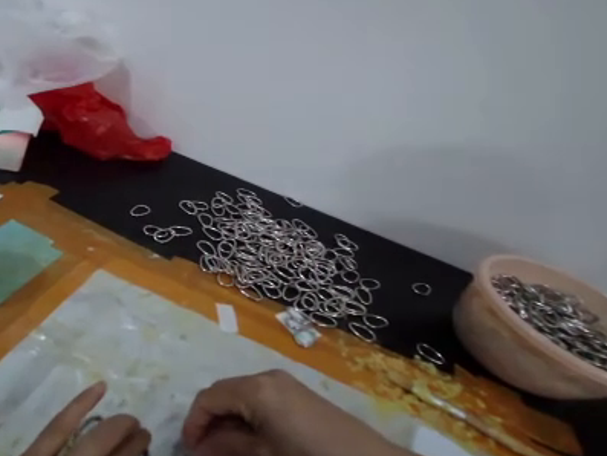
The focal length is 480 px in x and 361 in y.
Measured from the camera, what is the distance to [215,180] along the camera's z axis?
69.8 cm

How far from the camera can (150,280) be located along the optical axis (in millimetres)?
482

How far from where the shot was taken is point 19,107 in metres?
0.501

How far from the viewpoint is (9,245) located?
1.418ft

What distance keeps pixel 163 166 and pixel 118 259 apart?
0.771 feet

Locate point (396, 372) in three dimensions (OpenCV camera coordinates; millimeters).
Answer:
(77, 173, 540)

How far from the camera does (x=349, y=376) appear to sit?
51.2cm

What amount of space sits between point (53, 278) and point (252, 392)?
225 mm

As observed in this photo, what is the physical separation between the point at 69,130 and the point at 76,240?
21.4cm

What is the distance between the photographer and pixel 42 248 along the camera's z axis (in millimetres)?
447

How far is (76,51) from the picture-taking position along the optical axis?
0.536 meters

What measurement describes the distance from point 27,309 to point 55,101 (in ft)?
1.168

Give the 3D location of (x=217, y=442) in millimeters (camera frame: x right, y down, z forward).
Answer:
(-60, 184, 358)

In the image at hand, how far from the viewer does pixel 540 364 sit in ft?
1.823

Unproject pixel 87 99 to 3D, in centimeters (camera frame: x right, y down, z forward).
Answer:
(-27.4, -21.7, 56.0)

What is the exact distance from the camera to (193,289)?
0.500 m

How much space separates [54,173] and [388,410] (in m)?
0.458

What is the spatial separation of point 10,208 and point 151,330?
0.750 feet
